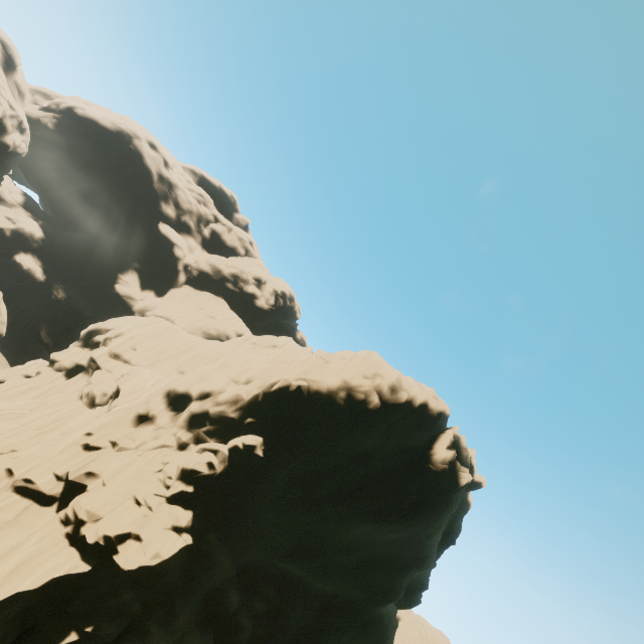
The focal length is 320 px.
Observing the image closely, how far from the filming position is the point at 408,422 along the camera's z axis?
23.4 meters

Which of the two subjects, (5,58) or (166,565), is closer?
(166,565)

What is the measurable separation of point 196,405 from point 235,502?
6.73 m

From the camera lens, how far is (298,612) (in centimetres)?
2219

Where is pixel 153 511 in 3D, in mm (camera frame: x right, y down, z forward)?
(-8702, 9793, 16625)

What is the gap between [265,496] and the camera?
1912 cm

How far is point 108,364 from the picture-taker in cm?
3134

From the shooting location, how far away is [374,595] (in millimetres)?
23438

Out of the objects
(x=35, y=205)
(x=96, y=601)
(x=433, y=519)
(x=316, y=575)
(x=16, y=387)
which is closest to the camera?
(x=96, y=601)

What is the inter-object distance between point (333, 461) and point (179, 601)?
35.4ft

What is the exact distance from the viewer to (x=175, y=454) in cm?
2005

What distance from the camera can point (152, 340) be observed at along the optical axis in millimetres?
35875

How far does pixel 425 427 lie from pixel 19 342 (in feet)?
271

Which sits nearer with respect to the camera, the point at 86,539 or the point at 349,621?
the point at 86,539

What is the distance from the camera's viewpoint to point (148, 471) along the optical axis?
18.8 metres

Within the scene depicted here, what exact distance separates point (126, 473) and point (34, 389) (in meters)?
21.3

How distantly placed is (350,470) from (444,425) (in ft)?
29.5

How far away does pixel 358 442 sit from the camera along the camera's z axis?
22.4 meters

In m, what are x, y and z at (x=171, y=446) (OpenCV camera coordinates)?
(-9.62, 7.95, 20.59)

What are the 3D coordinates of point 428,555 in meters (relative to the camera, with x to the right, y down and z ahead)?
(8.16, 17.99, 24.77)

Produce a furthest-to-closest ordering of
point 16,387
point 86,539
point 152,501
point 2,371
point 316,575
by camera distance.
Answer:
point 2,371 → point 16,387 → point 316,575 → point 152,501 → point 86,539

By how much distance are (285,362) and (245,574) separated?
47.2 feet

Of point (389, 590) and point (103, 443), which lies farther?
point (389, 590)
